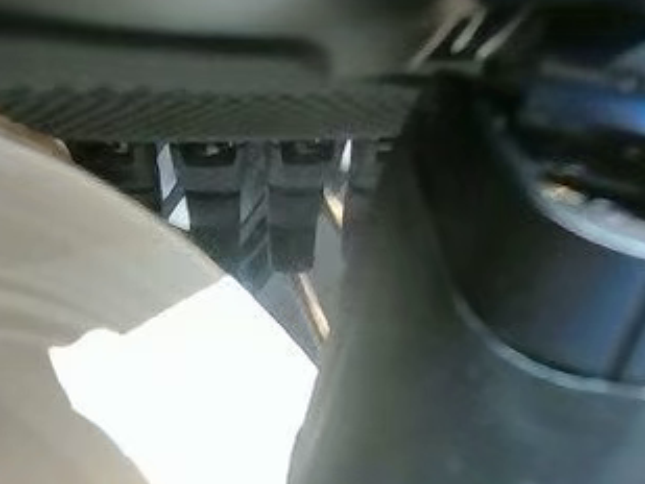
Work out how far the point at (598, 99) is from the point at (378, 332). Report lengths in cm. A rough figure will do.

3 centimetres

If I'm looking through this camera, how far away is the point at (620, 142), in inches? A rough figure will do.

2 inches

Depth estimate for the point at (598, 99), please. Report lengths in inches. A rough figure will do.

2 inches

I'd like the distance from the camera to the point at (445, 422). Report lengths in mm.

57 millimetres

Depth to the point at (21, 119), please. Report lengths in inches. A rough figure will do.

3 inches

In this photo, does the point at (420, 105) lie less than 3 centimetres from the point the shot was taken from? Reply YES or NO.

NO

